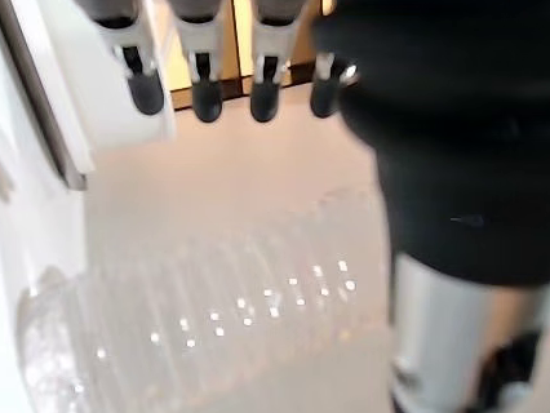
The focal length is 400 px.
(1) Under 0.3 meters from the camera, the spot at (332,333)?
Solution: Yep
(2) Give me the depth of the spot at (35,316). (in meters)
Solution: About 0.130 meters
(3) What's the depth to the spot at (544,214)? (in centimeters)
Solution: About 5.7 centimeters
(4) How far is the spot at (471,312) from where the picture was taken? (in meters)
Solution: About 0.066 meters
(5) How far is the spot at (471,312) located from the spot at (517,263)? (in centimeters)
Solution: About 1.1 centimeters
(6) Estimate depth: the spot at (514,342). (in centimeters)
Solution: About 6.8 centimeters
